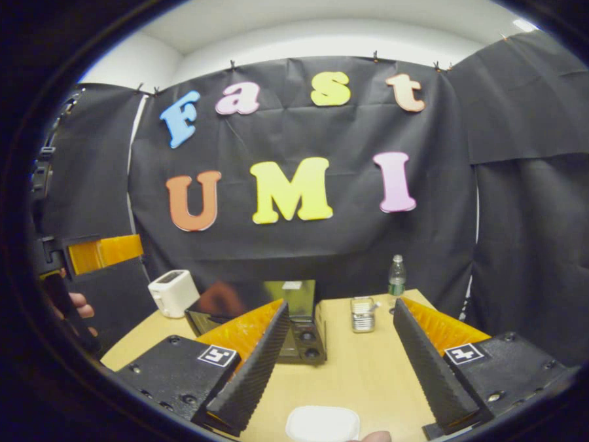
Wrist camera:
how far point (421, 296) from point (233, 234)
Give it in mm. Number only. -> 894
Depth of point (188, 257) from the viewer? Give it in mm. Number only. -> 973
What's the camera's distance to point (421, 249)? Give it in mm. Number only. -> 876
Give me the range from the camera to point (495, 145). Give it in mm. Number only. -> 566
